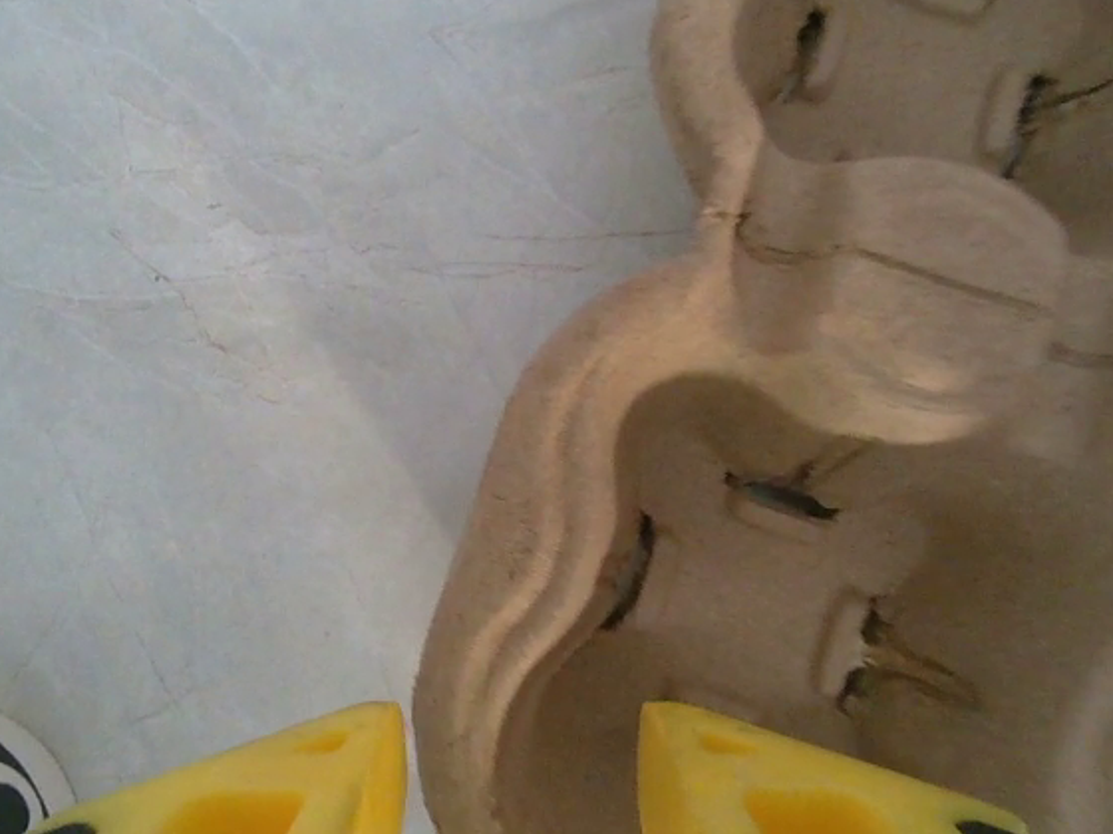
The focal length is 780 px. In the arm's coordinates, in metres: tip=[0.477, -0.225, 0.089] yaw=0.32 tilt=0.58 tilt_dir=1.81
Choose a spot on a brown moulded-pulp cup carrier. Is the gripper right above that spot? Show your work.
Brown moulded-pulp cup carrier: at (887, 271)
Where the gripper would land: (517, 722)
Gap right in the image ~ 0.050 m
Gap up in the image ~ 0.060 m
Image right, in the arm's axes = (cos(yaw), sin(yaw)) = (cos(0.32), sin(0.32)) = (0.949, 0.315)
Image up, in the arm's axes = (-sin(yaw), cos(yaw)) = (-0.315, 0.949)
Move = gap right * image right + gap up * image up = 0.050 * (0.949, 0.315) + 0.060 * (-0.315, 0.949) = (0.029, 0.073) m
Goal = tip + move = (0.477, -0.225) + (0.029, 0.073) = (0.506, -0.152) m
Length of the move = sqrt(0.029**2 + 0.073**2) = 0.079 m
Lined up (within 0.02 m)? 0.079 >= 0.02, so no
